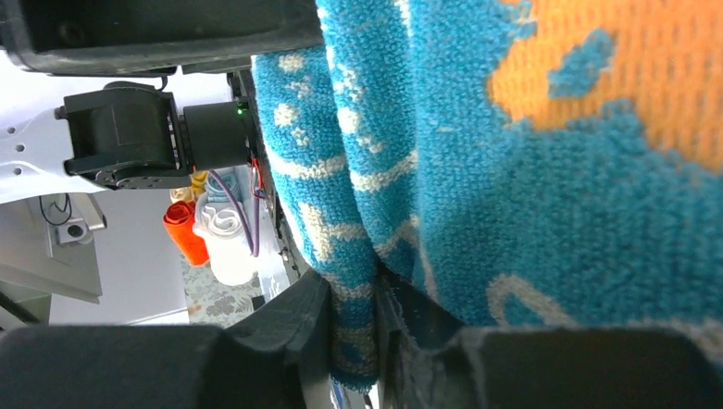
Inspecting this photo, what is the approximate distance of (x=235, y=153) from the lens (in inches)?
15.04

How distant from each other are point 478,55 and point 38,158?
14.25 inches

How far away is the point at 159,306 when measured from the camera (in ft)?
6.696

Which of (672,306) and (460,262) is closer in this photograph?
(672,306)

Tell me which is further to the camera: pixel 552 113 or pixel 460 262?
pixel 460 262

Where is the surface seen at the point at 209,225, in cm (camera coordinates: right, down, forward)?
(-29.7, 4.1, 77.8)

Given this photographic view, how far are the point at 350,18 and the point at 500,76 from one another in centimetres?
3.6

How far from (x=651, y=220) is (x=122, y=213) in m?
2.366

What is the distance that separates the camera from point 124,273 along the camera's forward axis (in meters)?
2.026

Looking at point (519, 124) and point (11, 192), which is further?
point (11, 192)

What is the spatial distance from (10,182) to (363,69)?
0.358 m

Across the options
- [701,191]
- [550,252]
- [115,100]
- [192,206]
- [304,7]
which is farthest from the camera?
[192,206]

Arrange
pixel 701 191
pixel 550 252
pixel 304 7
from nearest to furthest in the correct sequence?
pixel 701 191
pixel 550 252
pixel 304 7

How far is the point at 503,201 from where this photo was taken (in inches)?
3.27

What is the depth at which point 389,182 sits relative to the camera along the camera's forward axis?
0.341 feet

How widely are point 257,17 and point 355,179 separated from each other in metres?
0.051

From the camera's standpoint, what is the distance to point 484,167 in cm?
8.4

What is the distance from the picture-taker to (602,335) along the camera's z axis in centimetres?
3.3

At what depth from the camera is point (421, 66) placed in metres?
0.089

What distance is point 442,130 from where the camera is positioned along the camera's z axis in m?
0.089

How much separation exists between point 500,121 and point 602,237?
0.028 meters

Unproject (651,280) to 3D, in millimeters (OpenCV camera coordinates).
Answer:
(47, 12, 64)

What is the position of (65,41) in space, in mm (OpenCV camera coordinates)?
(-83, -46, 111)
